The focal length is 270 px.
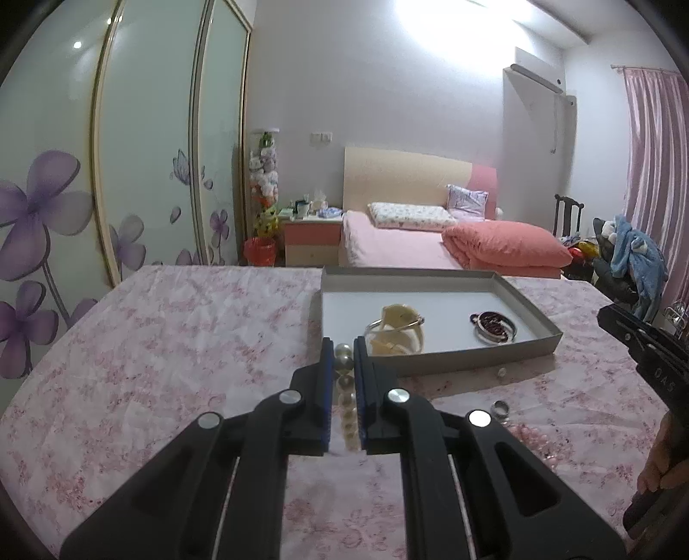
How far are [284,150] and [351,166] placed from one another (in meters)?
0.584

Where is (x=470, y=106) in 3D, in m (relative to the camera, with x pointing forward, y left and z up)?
(1.867, -1.173, 1.625)

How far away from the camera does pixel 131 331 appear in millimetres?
280

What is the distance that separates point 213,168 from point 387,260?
1.265 metres

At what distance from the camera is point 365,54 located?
1.653 metres

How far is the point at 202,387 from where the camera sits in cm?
22.4

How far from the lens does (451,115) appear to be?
191.2 cm

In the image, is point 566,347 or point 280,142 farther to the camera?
point 280,142

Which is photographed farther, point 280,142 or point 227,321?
point 280,142

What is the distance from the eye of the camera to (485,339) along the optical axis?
0.313 metres

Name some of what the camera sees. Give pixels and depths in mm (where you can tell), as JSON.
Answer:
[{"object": "pink duvet", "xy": [504, 246], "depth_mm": 1144}, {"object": "white pearl necklace", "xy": [345, 414]}, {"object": "shallow grey tray", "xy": [538, 319], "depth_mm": 320}, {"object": "dark beaded bracelet", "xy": [493, 328]}, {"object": "silver ring", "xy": [502, 409]}, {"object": "small stud", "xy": [502, 373], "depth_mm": 252}]

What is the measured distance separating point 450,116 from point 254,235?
2047 mm

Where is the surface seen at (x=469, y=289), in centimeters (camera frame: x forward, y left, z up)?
(43.7, -22.3, -1.5)

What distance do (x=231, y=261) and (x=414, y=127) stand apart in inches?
75.49

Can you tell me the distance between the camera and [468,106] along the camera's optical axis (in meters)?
1.866

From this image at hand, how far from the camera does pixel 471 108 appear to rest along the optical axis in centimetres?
187.5

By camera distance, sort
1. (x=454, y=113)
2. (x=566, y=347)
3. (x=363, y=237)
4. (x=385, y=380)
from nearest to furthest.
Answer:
(x=385, y=380)
(x=566, y=347)
(x=363, y=237)
(x=454, y=113)

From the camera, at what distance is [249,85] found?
172.0cm
